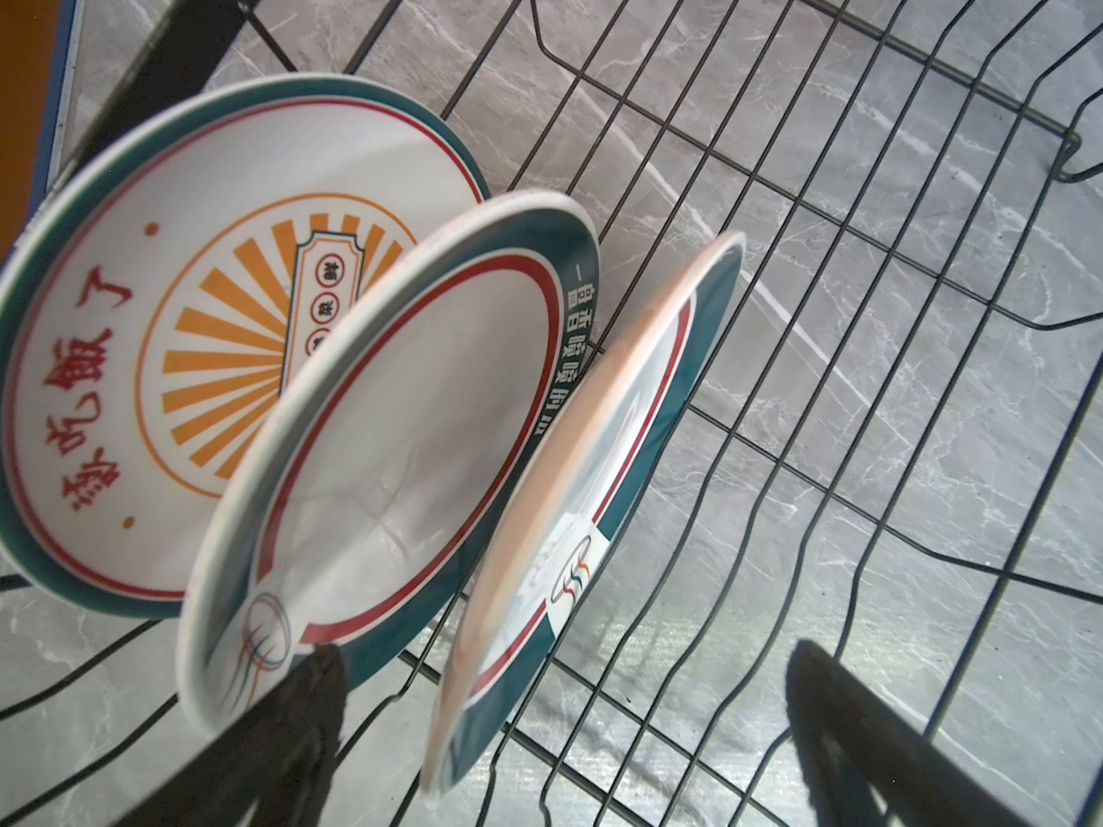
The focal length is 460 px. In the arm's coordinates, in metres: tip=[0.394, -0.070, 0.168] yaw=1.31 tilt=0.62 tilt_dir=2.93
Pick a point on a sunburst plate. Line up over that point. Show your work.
Sunburst plate: pixel (136, 343)
Spot straight below the gripper: (571, 564)
Offset right in the image ≈ -0.110 m
Offset up in the image ≈ 0.069 m
Image right, in the arm's axes = (cos(yaw), sin(yaw)) = (cos(1.31), sin(1.31)) = (0.258, 0.966)
Image up, in the arm's axes = (-sin(yaw), cos(yaw)) = (-0.966, 0.258)
Move = offset right × image right + offset up × image up = -0.110 × (0.258, 0.966) + 0.069 × (-0.966, 0.258) = (-0.095, -0.088) m
New position = tip + move = (0.394, -0.070) + (-0.095, -0.088) = (0.299, -0.158) m
Distance to move = √((-0.095)² + (-0.088)²) = 0.129 m
Lined up to begin with (within 0.02 m)? 0.129 ≥ 0.02, so no
